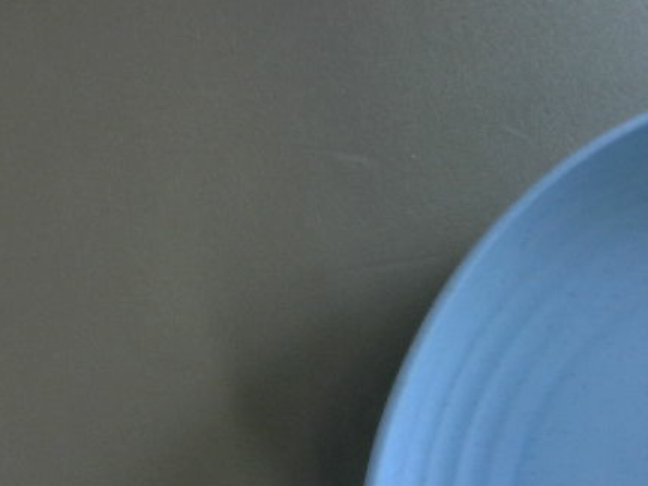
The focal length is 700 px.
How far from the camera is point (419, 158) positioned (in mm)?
177

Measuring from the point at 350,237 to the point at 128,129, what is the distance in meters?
0.059

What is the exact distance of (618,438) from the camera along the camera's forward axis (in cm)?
17.6

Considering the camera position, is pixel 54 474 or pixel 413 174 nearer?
pixel 54 474

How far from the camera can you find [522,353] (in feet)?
0.566

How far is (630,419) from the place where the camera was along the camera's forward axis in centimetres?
17.7

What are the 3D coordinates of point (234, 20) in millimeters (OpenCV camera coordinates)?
(-22, -54, 171)

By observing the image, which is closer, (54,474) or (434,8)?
(54,474)

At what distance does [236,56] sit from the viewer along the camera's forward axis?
170 millimetres

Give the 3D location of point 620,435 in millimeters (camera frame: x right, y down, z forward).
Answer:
(75, 49, 176)

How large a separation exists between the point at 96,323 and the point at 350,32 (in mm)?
94

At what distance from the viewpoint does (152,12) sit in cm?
16.7

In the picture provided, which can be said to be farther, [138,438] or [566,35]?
[566,35]

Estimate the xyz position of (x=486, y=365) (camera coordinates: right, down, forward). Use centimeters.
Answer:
(4.0, 3.0, 17.0)

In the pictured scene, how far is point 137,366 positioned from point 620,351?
0.394ft

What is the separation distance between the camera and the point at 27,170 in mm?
159

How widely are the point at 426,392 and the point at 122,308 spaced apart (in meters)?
0.074

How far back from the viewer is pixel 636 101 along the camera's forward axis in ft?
0.625

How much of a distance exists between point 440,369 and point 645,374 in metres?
0.056

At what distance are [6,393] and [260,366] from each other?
0.057 m

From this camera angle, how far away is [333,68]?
0.175 m
